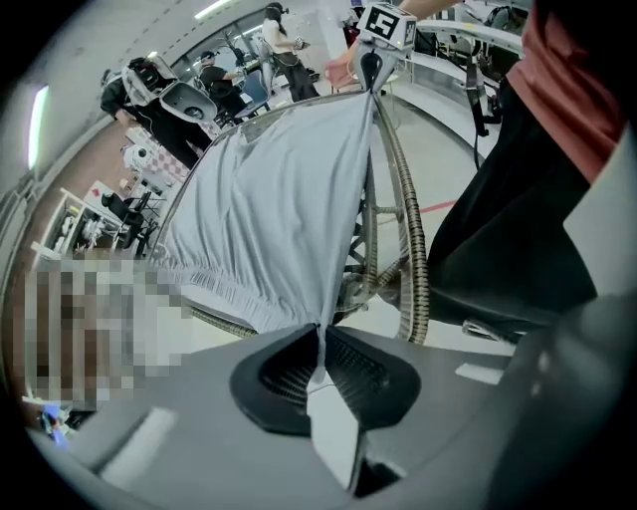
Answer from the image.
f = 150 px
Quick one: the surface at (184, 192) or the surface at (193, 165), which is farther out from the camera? the surface at (193, 165)
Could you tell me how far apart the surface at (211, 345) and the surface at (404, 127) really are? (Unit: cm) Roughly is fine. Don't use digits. two hundred seventy-one centimetres
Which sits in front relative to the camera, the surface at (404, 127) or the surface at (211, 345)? the surface at (211, 345)
